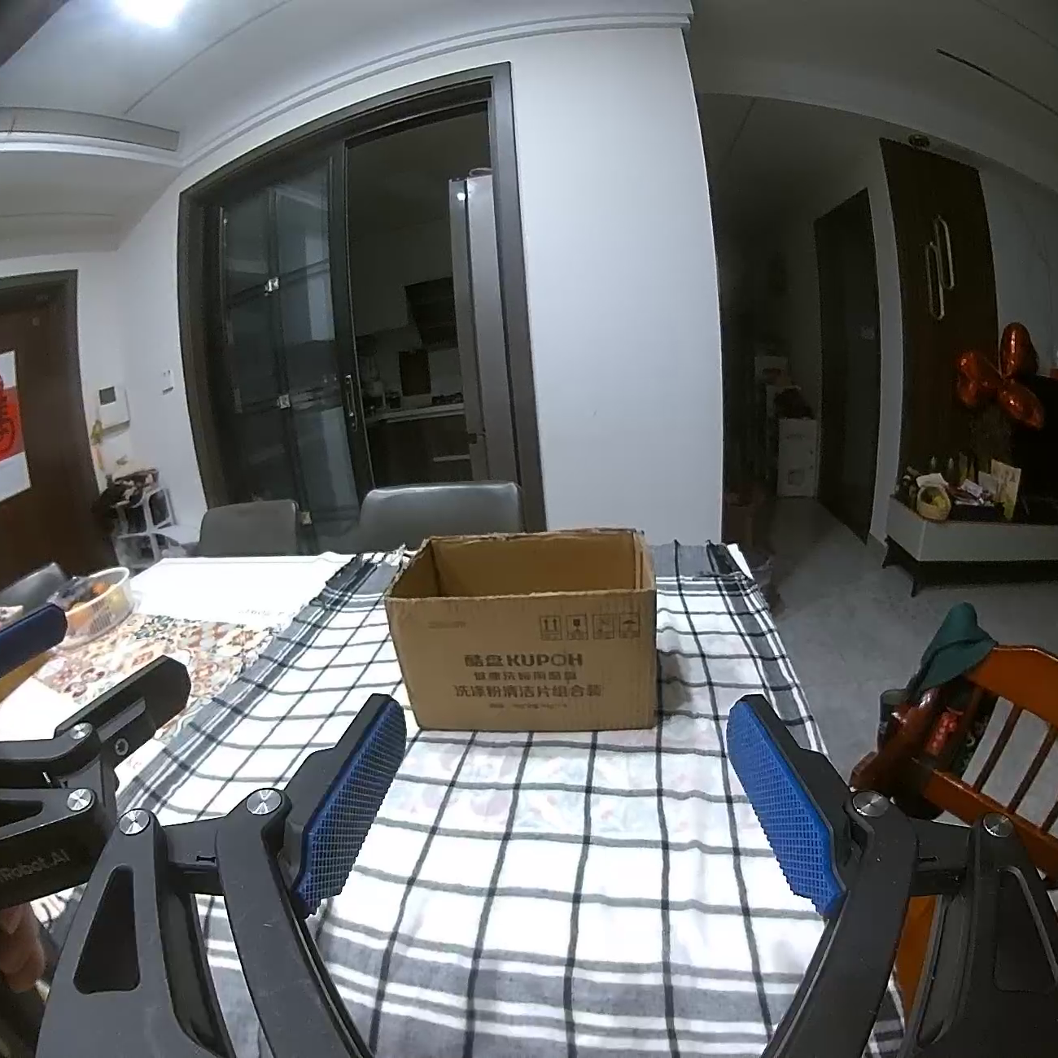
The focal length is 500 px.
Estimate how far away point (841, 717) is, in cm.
137.3
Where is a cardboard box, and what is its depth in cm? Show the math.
Position in the image: (527, 652)
Edges: (392, 639), (656, 626)
Span in the image = √((656 − 392)² + (639 − 626)²) = 264 px
Physical span ≈ 23.1 cm
Distance from the camera = focal length × physical span ÷ span in the image = 500 × 23.1 ÷ 264 = 43.8 cm
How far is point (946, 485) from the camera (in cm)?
187.1
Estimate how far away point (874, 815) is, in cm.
6.7
